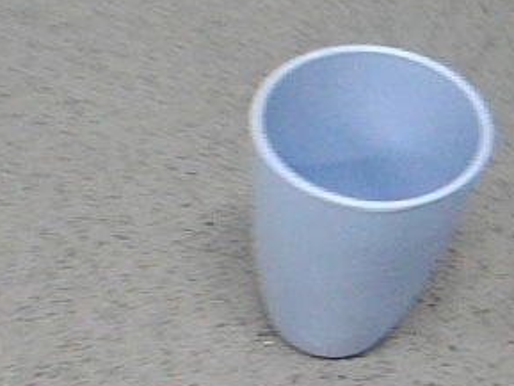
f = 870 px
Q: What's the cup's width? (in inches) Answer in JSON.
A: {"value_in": 2.8}
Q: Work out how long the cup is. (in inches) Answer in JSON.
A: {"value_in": 4.5}
